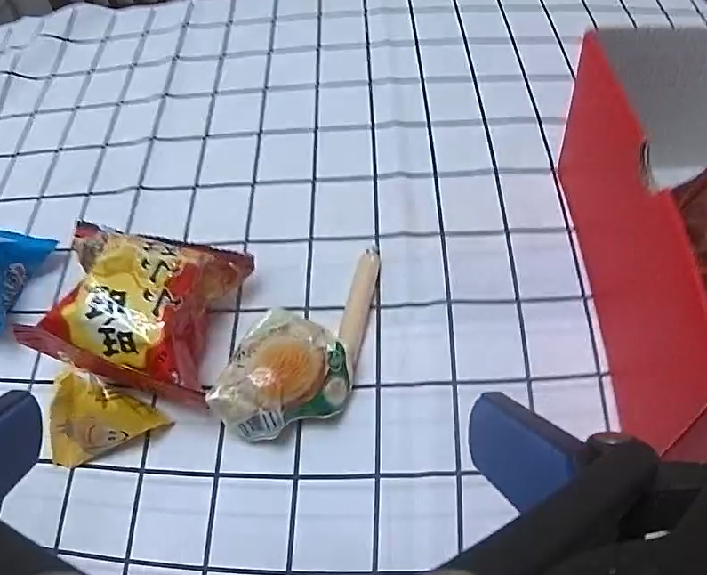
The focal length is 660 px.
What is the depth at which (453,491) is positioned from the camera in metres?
0.292

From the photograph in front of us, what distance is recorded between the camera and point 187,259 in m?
0.316

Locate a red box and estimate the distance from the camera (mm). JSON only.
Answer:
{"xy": [646, 261], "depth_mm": 270}

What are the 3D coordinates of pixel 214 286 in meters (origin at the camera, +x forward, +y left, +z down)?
(0.333, 0.070, 0.000)

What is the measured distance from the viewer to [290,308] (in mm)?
355

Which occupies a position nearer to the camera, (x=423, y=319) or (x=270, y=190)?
(x=423, y=319)

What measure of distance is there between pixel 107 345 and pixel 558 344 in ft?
0.737

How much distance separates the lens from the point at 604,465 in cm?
8.5

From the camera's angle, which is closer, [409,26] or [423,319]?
[423,319]

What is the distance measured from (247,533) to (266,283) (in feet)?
0.457

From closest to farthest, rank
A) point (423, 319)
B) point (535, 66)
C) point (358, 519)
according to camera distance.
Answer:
point (358, 519), point (423, 319), point (535, 66)

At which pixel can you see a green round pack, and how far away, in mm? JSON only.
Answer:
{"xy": [286, 376], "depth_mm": 297}

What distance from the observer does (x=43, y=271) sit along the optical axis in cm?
37.9

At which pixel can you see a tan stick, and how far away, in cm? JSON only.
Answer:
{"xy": [359, 305], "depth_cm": 34.4}

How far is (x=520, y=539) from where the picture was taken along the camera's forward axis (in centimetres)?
6.9

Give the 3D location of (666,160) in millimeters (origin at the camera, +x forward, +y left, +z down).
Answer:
(388, -204, -77)

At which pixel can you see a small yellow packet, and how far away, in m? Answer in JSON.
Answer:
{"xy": [100, 417], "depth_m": 0.289}

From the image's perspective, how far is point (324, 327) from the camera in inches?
13.66

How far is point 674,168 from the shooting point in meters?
0.393

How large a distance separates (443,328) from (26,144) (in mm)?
336

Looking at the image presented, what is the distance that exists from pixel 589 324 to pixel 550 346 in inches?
1.05
